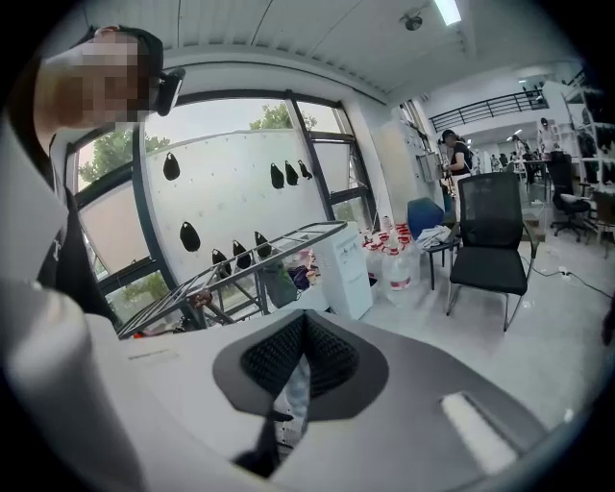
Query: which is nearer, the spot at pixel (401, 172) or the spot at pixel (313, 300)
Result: the spot at pixel (313, 300)
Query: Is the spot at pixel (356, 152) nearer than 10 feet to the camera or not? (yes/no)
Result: yes
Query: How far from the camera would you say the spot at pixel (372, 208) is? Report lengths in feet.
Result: approx. 7.0 feet
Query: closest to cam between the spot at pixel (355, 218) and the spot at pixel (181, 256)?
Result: the spot at pixel (181, 256)
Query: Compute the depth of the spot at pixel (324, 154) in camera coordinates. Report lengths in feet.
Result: approx. 5.7 feet
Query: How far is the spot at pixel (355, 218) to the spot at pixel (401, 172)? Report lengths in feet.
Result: approx. 3.0 feet
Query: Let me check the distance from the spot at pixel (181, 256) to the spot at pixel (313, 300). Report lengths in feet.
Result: approx. 4.0 feet
